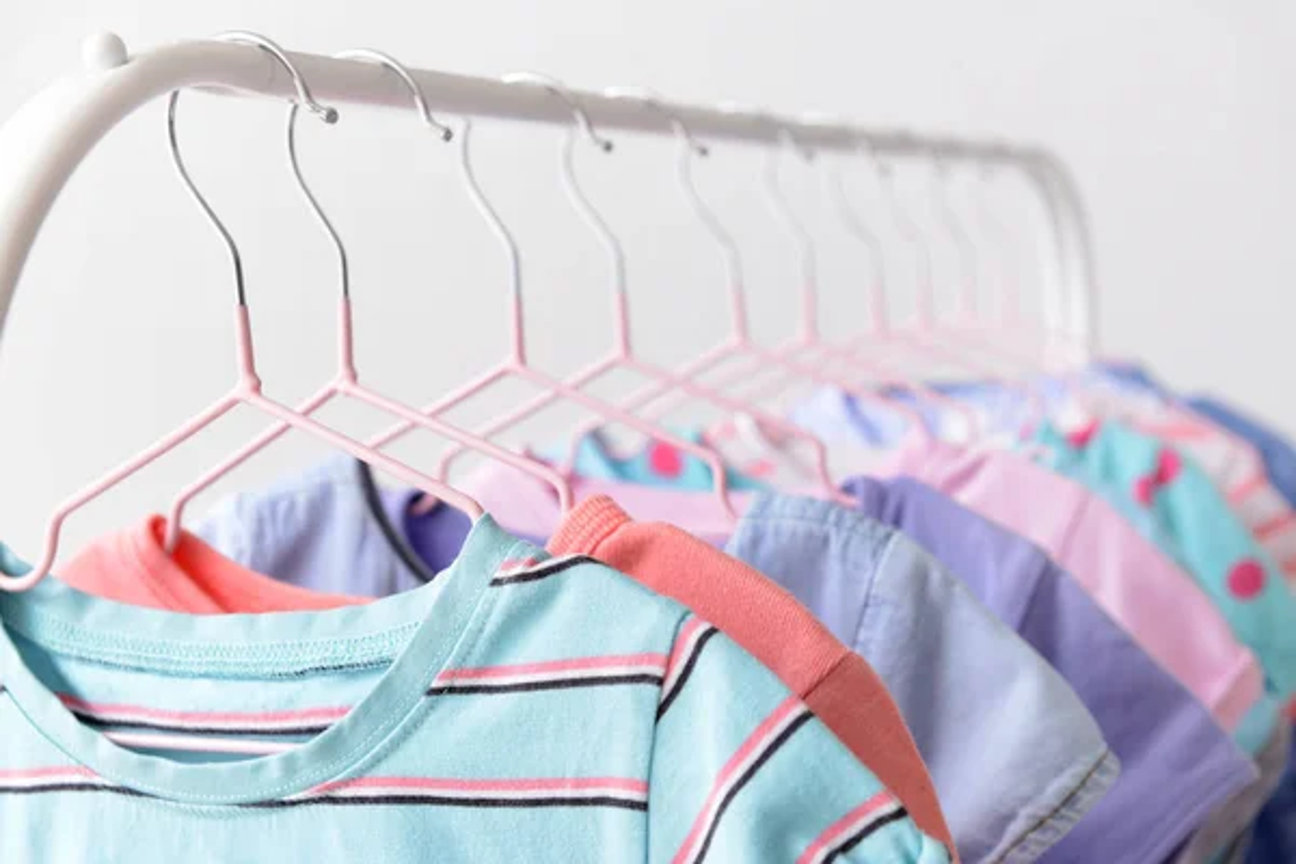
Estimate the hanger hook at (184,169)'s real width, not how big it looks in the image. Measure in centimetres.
around 6.0 centimeters
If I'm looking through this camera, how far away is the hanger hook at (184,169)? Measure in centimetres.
around 90.4 centimeters
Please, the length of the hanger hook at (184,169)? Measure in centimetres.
around 9.4 centimeters
